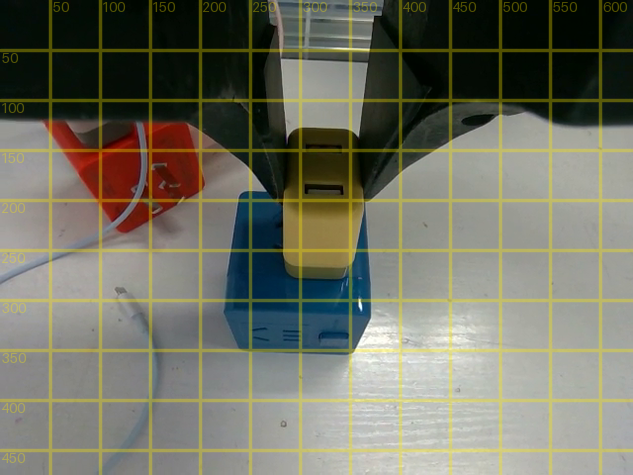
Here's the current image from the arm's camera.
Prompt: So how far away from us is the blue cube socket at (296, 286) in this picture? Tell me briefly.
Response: Around 6.1 inches.

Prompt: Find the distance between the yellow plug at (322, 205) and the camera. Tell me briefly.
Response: Somewhere near 4.9 inches.

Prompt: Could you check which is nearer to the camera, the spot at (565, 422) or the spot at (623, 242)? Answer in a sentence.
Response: The spot at (565, 422) is in front.

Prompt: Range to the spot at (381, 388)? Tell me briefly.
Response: Approximately 7.5 inches.

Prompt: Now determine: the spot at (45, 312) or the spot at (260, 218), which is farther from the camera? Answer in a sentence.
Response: The farther one is the spot at (45, 312).

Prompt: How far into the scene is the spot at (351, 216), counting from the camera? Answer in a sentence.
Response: The spot at (351, 216) sits about 4.9 inches away.

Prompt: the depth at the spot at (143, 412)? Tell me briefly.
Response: Depth: 7.1 inches.

